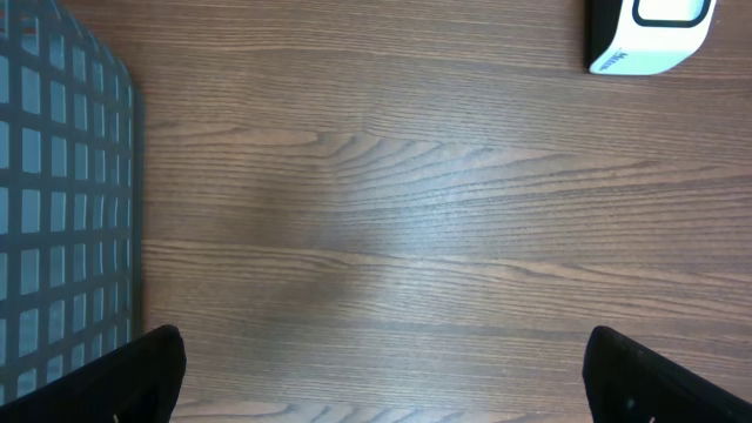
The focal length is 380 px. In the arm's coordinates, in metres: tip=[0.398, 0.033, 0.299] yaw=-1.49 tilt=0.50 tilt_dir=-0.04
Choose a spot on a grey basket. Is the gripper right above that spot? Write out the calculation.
Grey basket: pixel (72, 125)
Going straight down, the gripper lands at: (357, 255)
Error right in the image ≈ -0.203 m
Error up in the image ≈ 0.099 m
Image right, in the arm's axes = (cos(yaw), sin(yaw)) = (cos(-1.49), sin(-1.49)) = (0.081, -0.997)
Image up, in the arm's axes = (-sin(yaw), cos(yaw)) = (0.997, 0.081)
Move = error right × image right + error up × image up = -0.203 × (0.081, -0.997) + 0.099 × (0.997, 0.081) = (0.082, 0.210) m
Target = tip + move = (0.398, 0.033) + (0.082, 0.210) = (0.480, 0.243) m
Length of the move = √(0.082² + 0.210²) = 0.225 m
Lined up (within 0.02 m)? 0.225 ≥ 0.02, so no
